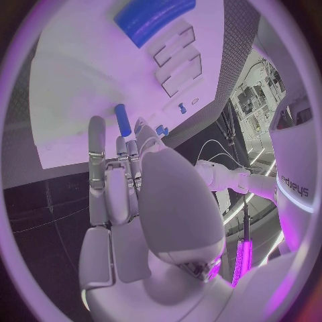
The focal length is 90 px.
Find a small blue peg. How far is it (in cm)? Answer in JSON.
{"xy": [123, 120], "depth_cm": 11.7}
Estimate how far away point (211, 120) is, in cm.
51.4
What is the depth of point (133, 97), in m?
0.133
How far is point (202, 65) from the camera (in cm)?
11.8
